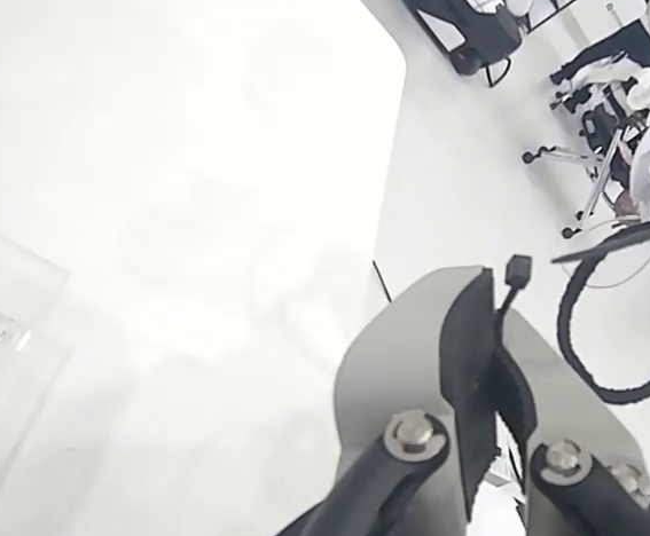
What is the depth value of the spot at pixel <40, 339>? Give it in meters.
Around 0.256 m

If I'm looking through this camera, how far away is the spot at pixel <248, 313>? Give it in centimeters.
Around 33.3 cm

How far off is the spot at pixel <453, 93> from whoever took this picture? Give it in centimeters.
Around 278.2 cm

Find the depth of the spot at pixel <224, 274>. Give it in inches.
Around 13.2 in

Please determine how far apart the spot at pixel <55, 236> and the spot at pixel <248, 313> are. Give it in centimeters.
Around 9.7 cm

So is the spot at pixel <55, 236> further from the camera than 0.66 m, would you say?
No

